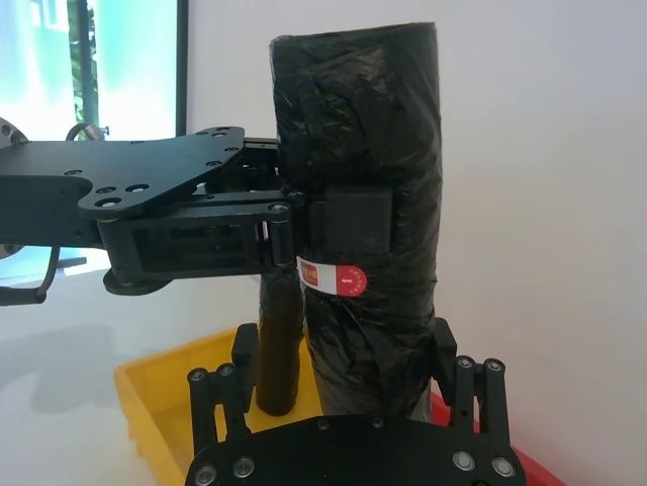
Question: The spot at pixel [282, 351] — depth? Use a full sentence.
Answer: From the viewpoint of this photo, the spot at pixel [282, 351] is 399 millimeters away.

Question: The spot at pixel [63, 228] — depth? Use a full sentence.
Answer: From the viewpoint of this photo, the spot at pixel [63, 228] is 124 millimeters away.

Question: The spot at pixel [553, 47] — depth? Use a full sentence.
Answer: From the viewpoint of this photo, the spot at pixel [553, 47] is 299 millimeters away.

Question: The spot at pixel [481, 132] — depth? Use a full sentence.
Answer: From the viewpoint of this photo, the spot at pixel [481, 132] is 358 millimeters away.

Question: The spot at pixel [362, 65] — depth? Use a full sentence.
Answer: From the viewpoint of this photo, the spot at pixel [362, 65] is 92 millimeters away.

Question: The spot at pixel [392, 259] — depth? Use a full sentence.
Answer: From the viewpoint of this photo, the spot at pixel [392, 259] is 115 millimeters away.

